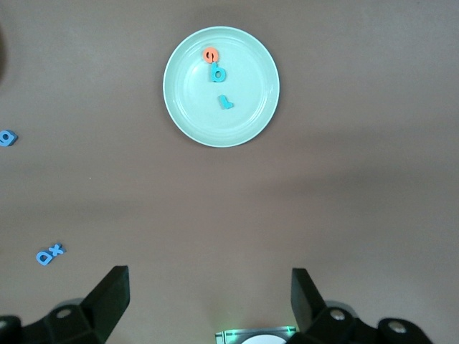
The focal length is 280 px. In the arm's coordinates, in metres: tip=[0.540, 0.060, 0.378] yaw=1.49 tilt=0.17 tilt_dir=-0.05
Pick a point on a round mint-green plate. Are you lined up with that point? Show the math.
Round mint-green plate: at (195, 107)
Spot straight below the gripper: (222, 148)
Offset right in the image ≈ -0.047 m
Offset up in the image ≈ 0.078 m
Image right, in the arm's axes = (cos(yaw), sin(yaw)) = (cos(1.49), sin(1.49)) = (0.081, 0.997)
Image up, in the arm's axes = (-sin(yaw), cos(yaw)) = (-0.997, 0.081)
Move = offset right × image right + offset up × image up = -0.047 × (0.081, 0.997) + 0.078 × (-0.997, 0.081) = (-0.082, -0.041) m
Goal = tip + move = (0.540, 0.060) + (-0.082, -0.041) = (0.458, 0.019) m
Distance to move = √((-0.082)² + (-0.041)²) = 0.092 m
Lined up (within 0.02 m)? 0.092 ≥ 0.02, so no
